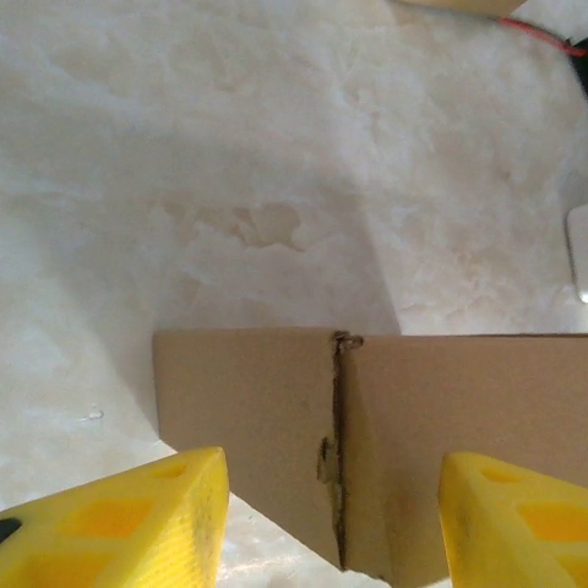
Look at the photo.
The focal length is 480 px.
remaining stroke from the gripper tips to the box at column 461, row 418: 2.4 centimeters
the box at column 461, row 418 sideways distance from gripper: right by 3.1 centimeters
